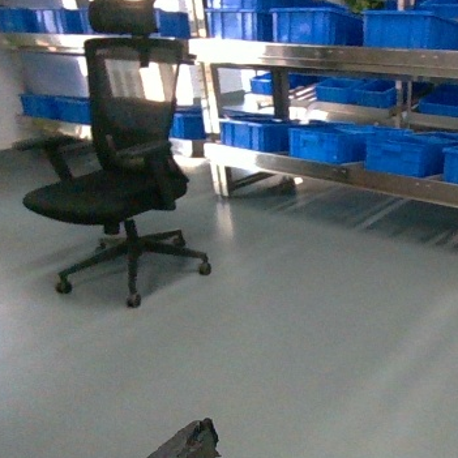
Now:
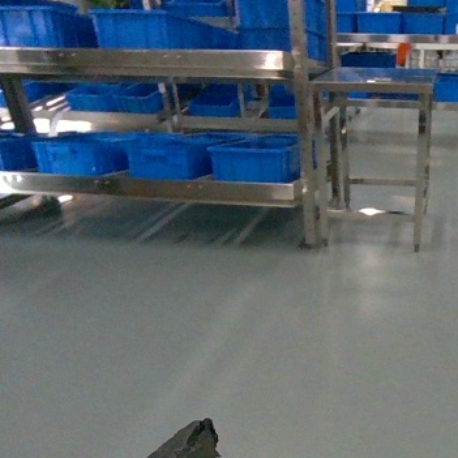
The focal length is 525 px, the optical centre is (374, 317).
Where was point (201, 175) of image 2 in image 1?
[430, 174]
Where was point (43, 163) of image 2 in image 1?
[294, 148]
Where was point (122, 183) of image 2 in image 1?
[355, 173]
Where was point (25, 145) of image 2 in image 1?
[283, 130]
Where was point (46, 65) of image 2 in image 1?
[314, 61]
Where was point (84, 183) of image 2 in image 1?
[322, 169]
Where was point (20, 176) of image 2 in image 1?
[273, 157]
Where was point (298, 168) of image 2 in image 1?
out of view
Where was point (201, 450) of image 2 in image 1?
on the gripper
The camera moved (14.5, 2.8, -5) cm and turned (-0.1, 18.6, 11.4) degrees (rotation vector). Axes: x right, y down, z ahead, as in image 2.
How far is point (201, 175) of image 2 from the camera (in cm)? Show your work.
In image 1: (430, 174)
Lens distortion: small
Corrected for the turn = (430, 174) rotated by (0.1, -18.6, -11.4) degrees = (228, 178)
Shift in x = 228 - 201 = 27 px
Pixels from centre = 228 - 374 = -146 px
Depth = (focal length * move right - pixels from centre * move ahead) / shift = (525 * 14.5 - (-146) * (-5)) / 27 = (7612.5 - 730) / 27 = 6882.5 / 27 = 254.9 cm
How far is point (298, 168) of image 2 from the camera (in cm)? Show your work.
In image 1: out of view, so can't triangulate
Depth: about 253.4 cm
